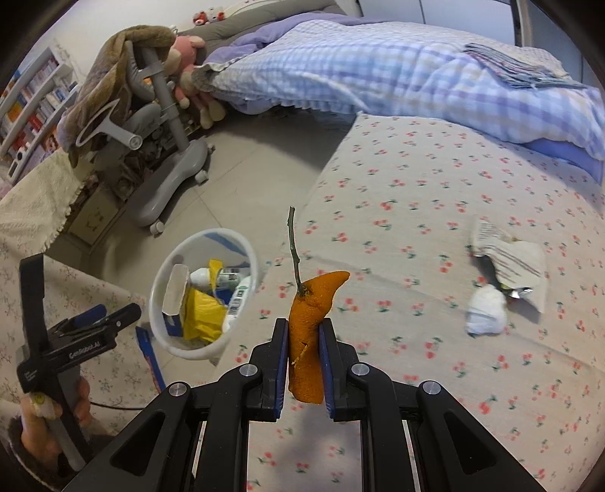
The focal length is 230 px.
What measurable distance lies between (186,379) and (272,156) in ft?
2.949

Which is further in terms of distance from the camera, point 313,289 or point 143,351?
point 143,351

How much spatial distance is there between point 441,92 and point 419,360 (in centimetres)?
42.3

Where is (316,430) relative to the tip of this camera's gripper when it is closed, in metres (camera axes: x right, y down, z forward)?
(0.009, 0.096, 0.026)

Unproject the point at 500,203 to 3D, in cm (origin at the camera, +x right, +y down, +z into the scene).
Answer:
(23.0, -7.5, 19.5)

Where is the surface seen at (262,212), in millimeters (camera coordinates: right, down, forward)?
(-141, -180, 764)

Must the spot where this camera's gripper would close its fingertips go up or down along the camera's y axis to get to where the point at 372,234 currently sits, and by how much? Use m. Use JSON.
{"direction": "up", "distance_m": 0.069}

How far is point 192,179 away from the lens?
3.480ft

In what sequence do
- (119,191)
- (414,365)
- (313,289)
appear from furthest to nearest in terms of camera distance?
1. (119,191)
2. (414,365)
3. (313,289)

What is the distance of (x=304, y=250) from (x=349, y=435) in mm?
187

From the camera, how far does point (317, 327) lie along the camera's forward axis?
0.363 ft

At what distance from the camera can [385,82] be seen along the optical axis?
358 millimetres

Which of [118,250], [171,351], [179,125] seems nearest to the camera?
[171,351]

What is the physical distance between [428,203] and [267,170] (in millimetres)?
782

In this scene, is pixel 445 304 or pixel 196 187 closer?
pixel 445 304

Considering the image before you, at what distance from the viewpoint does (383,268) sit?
207 millimetres

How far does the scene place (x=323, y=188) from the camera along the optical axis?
292mm

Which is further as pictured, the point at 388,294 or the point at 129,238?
the point at 129,238

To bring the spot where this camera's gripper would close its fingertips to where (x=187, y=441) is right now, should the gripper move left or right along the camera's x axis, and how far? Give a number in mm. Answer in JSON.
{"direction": "left", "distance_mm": 36}

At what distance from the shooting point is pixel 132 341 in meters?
0.551

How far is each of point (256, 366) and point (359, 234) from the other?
0.187 metres

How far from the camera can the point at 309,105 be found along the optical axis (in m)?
0.614

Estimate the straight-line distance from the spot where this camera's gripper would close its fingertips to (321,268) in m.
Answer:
0.109

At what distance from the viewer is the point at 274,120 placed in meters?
1.113

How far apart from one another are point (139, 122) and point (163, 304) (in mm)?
883

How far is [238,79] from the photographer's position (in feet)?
2.502

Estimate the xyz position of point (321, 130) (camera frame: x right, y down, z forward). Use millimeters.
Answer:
(77, -613, 923)
